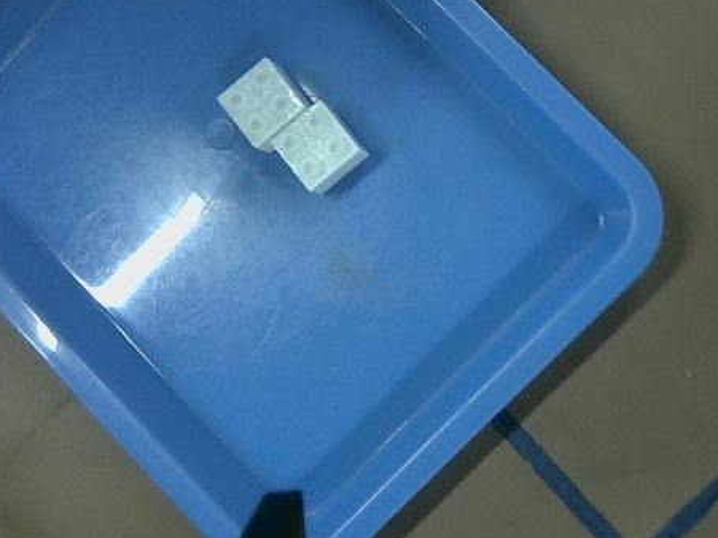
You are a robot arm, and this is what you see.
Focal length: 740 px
To get my fingers lined up with the white block seen at (320, 150), which way and how far do I move sideways, in cm?
left 8.5
How much does the wrist need to advance for the fingertips to be even with the white block seen at (320, 150), in cm?
19.8
